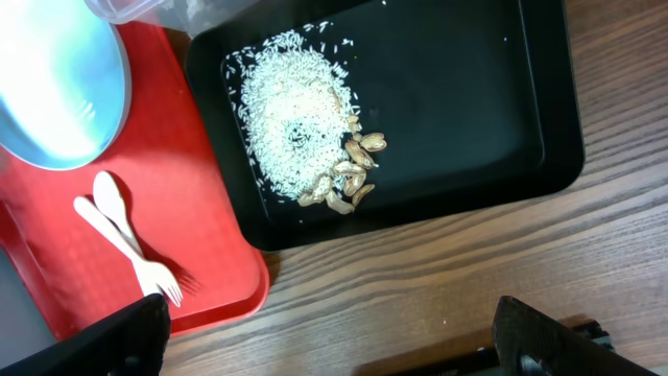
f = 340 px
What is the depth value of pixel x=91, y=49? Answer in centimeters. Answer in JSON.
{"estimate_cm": 31.8}
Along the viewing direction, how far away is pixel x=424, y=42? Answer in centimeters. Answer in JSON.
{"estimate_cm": 26.7}
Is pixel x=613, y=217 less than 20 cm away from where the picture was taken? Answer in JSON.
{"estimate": false}
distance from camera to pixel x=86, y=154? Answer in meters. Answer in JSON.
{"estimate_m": 0.342}
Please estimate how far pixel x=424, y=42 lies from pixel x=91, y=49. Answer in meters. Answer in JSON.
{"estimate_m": 0.306}
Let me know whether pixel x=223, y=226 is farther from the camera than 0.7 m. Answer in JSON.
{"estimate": false}
